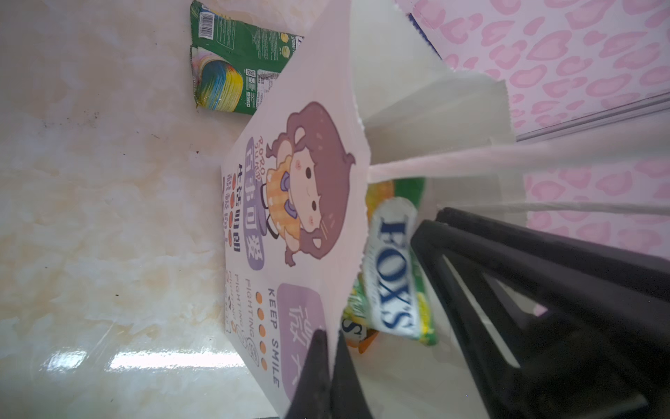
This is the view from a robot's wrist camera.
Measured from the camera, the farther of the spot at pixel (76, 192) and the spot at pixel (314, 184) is the spot at pixel (76, 192).
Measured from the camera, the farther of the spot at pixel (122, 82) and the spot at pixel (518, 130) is the spot at pixel (518, 130).
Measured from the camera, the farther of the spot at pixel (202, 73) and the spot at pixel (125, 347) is the spot at pixel (202, 73).
